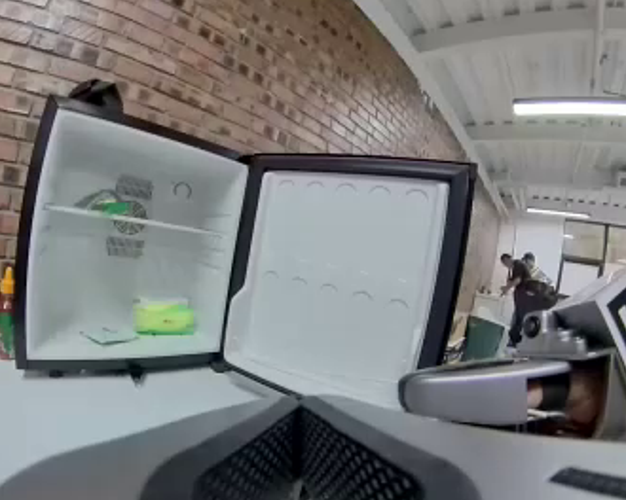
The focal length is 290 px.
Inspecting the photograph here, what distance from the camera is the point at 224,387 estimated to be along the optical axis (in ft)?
1.75

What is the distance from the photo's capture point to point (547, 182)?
324.0 cm

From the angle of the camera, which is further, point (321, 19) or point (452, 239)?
point (321, 19)

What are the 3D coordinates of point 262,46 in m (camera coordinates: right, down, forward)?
(-0.183, -0.802, 0.969)

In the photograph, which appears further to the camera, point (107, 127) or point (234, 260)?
point (234, 260)

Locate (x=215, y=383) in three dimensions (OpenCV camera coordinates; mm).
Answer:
(-201, 283, 542)

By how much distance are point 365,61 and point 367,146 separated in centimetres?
50.3

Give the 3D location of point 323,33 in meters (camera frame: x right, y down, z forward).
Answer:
(0.068, -1.050, 1.193)

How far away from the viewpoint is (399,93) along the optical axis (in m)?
1.77

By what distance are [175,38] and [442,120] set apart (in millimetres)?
2425

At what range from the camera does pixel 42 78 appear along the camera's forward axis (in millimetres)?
484

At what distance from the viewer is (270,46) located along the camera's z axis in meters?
0.99

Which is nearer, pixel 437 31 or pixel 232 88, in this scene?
pixel 232 88

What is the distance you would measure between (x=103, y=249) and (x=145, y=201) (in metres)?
0.15

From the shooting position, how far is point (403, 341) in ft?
1.39

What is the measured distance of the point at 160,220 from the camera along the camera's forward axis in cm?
66.0

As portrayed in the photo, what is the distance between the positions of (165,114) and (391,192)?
724mm

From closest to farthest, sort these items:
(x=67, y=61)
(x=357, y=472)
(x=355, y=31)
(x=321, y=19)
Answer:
1. (x=357, y=472)
2. (x=67, y=61)
3. (x=321, y=19)
4. (x=355, y=31)

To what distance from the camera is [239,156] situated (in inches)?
23.17

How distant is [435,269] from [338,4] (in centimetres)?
156.3

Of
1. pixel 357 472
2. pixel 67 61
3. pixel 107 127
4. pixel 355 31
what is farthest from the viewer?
pixel 355 31

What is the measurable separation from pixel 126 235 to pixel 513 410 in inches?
29.49

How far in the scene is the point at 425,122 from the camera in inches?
84.01
